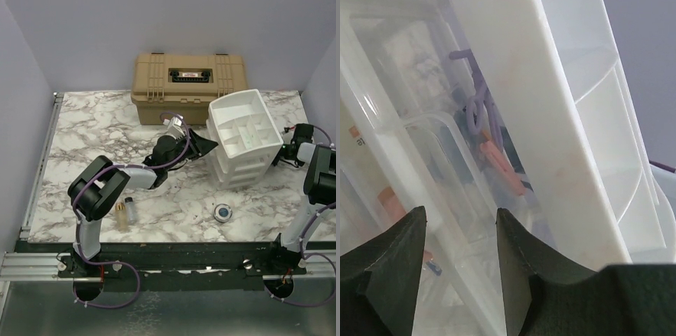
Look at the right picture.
Question: The white organizer @ (533, 127) sideways from the fingers: how far? I need it in centimeters. Just the number. Use signs: + is left.
Answer: -3.0

Question: What's the remaining forward stroke to the white organizer @ (533, 127)? I need it in centimeters. Just the number.
Answer: 1.0

